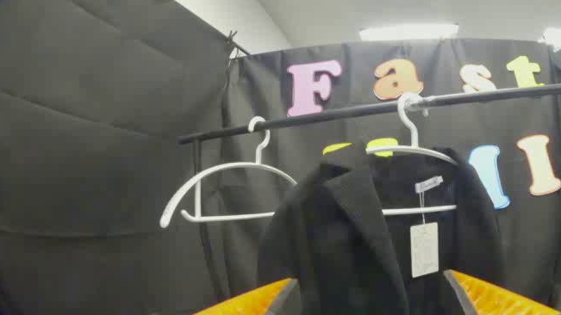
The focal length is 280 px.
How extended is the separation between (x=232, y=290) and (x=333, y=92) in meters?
1.194

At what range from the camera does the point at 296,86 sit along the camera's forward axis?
4.601ft

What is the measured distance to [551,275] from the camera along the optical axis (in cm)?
58.8

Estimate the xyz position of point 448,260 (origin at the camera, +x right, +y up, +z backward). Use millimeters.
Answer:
(245, -192, -344)

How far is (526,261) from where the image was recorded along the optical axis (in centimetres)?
66.4

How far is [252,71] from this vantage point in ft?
4.898

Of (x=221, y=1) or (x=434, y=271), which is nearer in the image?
(x=434, y=271)

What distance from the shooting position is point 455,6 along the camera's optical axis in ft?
6.452

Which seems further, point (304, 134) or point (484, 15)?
point (484, 15)

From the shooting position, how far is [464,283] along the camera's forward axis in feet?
0.370

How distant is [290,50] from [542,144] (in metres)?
1.434

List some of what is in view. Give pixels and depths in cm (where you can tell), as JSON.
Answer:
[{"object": "white hanger", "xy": [413, 149]}, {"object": "black rail", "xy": [508, 93], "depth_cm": 32.2}, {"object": "black jacket", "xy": [369, 272]}, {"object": "empty hanger", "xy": [223, 187]}]

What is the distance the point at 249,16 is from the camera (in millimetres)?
2143

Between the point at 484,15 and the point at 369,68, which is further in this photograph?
the point at 484,15

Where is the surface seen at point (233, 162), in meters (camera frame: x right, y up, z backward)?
(-0.225, -0.028, -1.309)

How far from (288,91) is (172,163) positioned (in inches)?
28.44

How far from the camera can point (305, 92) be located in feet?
4.482

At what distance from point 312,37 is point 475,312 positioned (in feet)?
11.002
